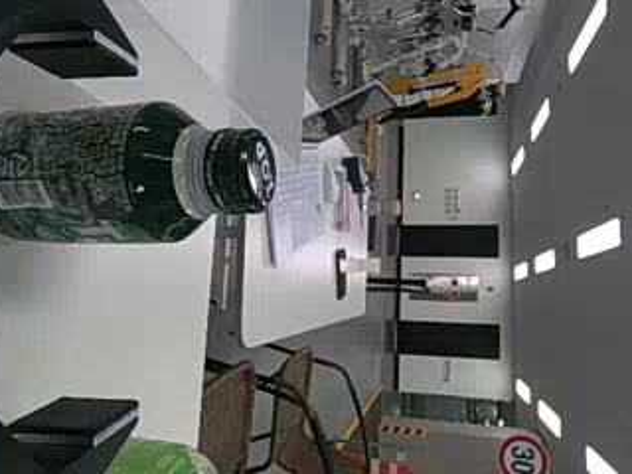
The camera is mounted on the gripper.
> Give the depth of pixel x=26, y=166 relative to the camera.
Around 18.8 cm.
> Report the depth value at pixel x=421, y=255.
Around 746.0 cm.
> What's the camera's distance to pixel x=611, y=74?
Around 395.5 cm.
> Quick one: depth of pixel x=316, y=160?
Around 111.3 cm.
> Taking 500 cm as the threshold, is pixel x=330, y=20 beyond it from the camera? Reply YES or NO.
NO.
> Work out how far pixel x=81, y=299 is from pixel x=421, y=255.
Around 747.1 cm.
